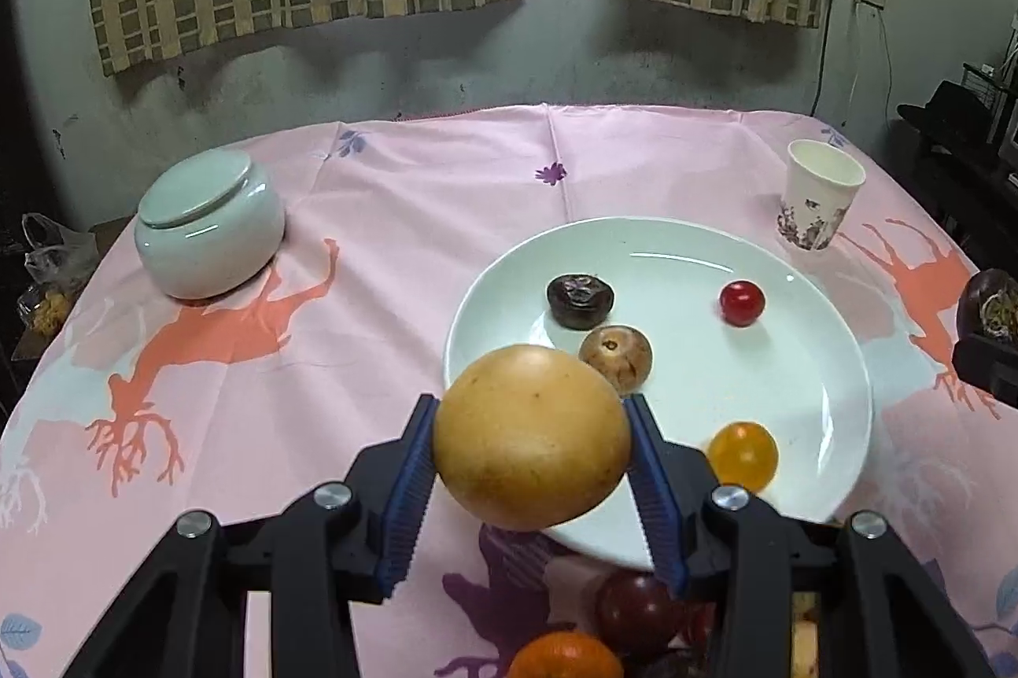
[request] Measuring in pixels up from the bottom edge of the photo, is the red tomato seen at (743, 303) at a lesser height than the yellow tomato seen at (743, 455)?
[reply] No
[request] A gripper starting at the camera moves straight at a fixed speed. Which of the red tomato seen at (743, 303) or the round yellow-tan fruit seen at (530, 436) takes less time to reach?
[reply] The round yellow-tan fruit
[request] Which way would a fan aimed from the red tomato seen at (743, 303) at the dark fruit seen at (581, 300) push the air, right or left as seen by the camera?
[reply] Left
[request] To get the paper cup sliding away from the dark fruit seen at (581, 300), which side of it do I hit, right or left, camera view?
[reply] Left
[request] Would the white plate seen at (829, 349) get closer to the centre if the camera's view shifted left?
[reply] No
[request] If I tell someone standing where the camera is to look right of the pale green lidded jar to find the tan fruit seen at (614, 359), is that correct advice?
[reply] Yes
